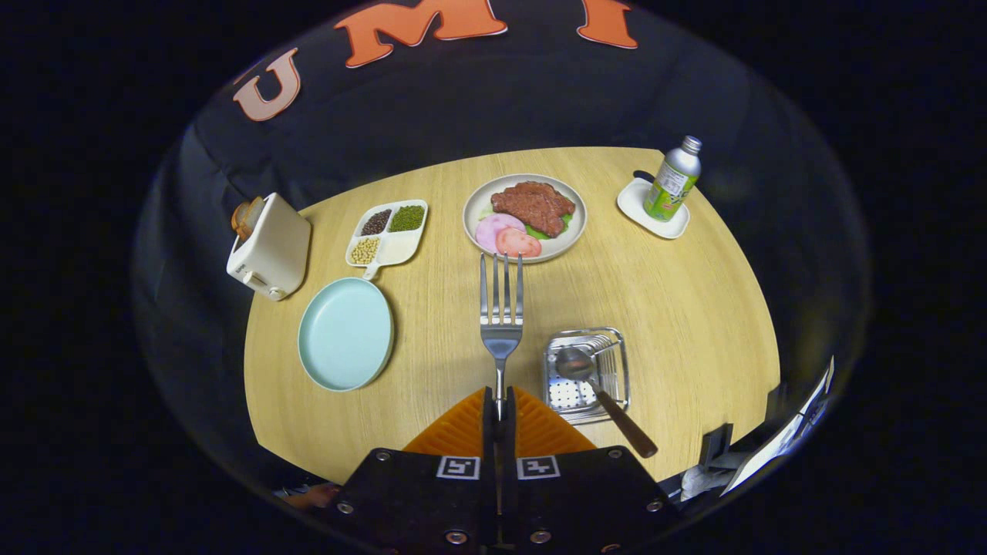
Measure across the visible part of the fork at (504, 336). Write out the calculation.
Real size ≈ 2.5 cm
Endpoints: (481, 337), (520, 336)
Size in pixels = sqrt((520 - 481)^2 + (337 - 336)^2) = 39 px
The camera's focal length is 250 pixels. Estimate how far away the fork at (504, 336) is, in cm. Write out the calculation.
Depth = focal length * real size / size in pixels = 250 * 2.5 / 39 = 16.0 cm
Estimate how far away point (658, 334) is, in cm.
30.0
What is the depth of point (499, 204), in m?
0.40
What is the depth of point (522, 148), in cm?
58.8
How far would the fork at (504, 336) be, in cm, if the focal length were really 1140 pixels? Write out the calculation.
Depth = focal length * real size / size in pixels = 1140 * 2.5 / 39 = 73.1 cm
